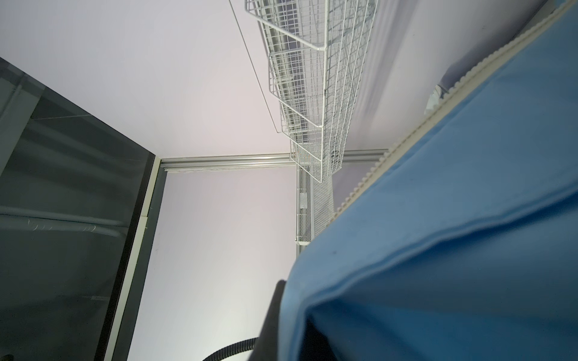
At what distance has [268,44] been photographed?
0.32m

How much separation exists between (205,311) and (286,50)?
0.71 metres

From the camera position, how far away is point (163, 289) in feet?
2.21

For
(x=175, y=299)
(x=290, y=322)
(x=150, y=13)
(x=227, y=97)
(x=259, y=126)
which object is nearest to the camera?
(x=290, y=322)

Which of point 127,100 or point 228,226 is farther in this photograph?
point 228,226

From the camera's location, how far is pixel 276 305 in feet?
0.25

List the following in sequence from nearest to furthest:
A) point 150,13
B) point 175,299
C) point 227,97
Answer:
point 150,13
point 227,97
point 175,299

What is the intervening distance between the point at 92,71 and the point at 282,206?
569mm

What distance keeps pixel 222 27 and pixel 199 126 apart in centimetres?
32.1

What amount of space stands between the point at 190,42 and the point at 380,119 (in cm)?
46.5

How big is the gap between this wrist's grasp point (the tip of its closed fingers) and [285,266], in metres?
0.59

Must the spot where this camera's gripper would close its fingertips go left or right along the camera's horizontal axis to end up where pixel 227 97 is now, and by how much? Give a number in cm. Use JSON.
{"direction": "left", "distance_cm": 15.6}

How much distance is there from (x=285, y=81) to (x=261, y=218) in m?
0.45

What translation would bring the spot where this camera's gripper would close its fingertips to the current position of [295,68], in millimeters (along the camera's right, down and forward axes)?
(7, -225, 262)

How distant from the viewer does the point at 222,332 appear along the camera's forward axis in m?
0.60

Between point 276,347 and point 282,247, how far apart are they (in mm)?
622

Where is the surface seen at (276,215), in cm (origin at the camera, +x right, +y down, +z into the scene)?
(-5.2, 13.3, 69.6)

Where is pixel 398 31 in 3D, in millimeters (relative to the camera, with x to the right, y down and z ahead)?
(178, -224, 340)

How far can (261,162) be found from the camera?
2.442 ft

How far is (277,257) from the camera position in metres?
0.65

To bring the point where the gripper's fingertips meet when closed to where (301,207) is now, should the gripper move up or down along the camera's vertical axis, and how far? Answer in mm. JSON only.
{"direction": "down", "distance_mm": 52}

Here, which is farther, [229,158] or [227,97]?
[229,158]

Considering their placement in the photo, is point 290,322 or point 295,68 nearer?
point 290,322

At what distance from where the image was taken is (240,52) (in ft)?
1.24

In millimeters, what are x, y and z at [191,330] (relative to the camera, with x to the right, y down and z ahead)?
(-306, 449, 618)

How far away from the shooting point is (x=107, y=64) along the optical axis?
416 millimetres

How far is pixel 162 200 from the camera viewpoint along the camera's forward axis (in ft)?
2.57
